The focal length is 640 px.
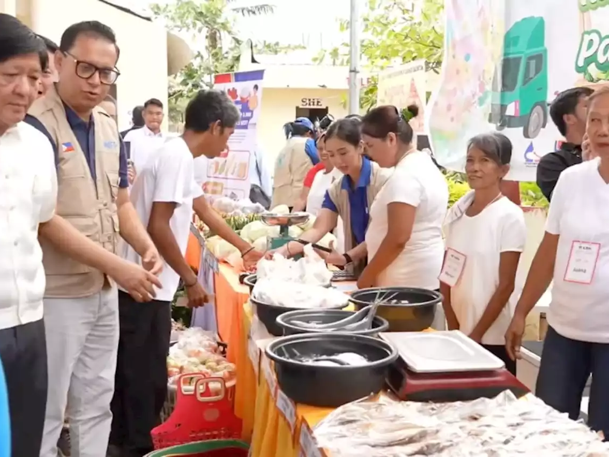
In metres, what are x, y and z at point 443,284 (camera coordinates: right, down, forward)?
(0.57, 0.23, 2.64)

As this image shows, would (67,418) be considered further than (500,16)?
No

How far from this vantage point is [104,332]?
214cm

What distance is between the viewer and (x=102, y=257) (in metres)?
1.92

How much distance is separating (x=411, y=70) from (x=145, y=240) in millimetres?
2465

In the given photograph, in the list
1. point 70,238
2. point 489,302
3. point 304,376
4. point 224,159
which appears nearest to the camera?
point 304,376

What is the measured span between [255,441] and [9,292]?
86 centimetres

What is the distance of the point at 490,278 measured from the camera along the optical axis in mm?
2453

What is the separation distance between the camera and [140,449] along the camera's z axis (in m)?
2.77

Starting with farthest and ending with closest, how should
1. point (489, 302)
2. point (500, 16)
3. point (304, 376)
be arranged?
point (500, 16) > point (489, 302) > point (304, 376)

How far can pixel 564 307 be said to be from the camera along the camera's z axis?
80.9 inches

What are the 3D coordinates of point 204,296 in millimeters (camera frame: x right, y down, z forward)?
(-453, 307, 2888)

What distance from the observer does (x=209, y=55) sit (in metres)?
13.8

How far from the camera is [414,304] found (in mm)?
1838

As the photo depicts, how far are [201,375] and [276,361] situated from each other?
4.18ft

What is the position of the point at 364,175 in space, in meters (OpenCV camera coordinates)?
(0.29, -0.26, 3.07)

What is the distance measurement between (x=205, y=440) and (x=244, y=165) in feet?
9.87

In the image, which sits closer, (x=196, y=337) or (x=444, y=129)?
(x=196, y=337)

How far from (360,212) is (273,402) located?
1.55 metres

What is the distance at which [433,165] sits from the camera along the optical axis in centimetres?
279

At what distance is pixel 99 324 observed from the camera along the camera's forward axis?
2.12m

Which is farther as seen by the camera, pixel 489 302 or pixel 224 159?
pixel 224 159

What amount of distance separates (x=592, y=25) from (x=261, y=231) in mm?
1908
